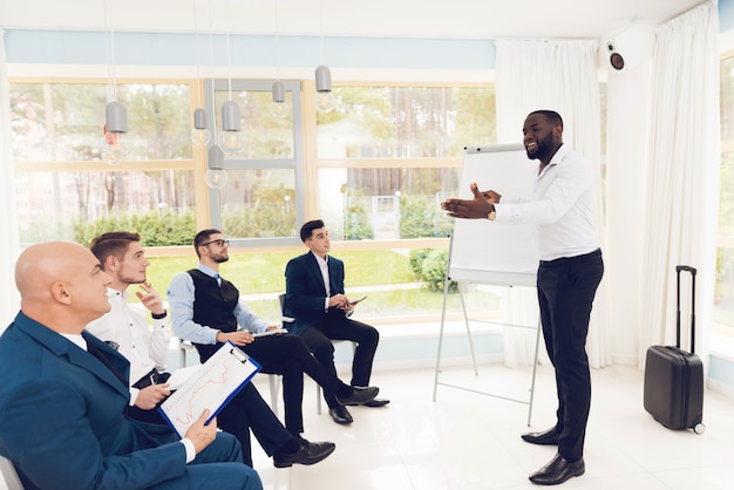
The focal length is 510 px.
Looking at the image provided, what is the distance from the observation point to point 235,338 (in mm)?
2818

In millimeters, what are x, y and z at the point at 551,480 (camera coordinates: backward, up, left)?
(-2504, -1150, -903)

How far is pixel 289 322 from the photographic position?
352cm

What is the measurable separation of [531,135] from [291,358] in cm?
180

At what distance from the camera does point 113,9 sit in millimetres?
3502

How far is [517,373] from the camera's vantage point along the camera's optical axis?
4230mm

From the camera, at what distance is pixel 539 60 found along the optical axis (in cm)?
422

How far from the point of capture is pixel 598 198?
4.26m

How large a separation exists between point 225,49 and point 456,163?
7.08 feet

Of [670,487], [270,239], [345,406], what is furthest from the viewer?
[270,239]

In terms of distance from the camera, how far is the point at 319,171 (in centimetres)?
442

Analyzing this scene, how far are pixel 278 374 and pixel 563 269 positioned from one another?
1.68 metres

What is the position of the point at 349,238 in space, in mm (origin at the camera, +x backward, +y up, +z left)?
(-4500, 57, 149)

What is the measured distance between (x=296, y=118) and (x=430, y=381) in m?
2.41

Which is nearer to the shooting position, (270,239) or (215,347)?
(215,347)

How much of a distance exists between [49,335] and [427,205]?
366cm

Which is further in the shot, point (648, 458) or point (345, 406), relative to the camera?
point (345, 406)

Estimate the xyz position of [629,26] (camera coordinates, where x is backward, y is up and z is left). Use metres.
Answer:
(-4.04, 1.73, -2.07)

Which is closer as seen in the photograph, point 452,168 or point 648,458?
point 648,458

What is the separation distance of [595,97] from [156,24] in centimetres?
352

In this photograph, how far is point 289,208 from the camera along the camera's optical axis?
170 inches

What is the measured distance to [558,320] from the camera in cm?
253

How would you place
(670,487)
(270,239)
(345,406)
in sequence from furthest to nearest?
(270,239)
(345,406)
(670,487)
